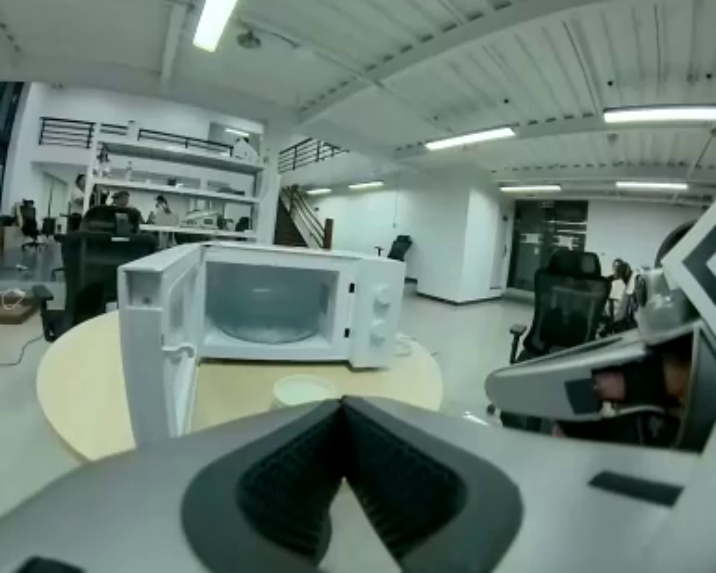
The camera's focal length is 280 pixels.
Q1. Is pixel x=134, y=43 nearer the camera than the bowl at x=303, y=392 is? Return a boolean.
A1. false

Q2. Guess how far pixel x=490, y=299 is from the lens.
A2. 5.68 m

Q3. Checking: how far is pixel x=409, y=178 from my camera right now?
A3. 5.47 m

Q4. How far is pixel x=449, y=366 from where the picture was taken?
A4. 2.76 m

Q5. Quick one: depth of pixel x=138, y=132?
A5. 2.13 m

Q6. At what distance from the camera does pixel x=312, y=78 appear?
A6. 2.71 m

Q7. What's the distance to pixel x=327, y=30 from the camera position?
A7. 1.88 m

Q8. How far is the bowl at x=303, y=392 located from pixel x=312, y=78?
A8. 3.45 m

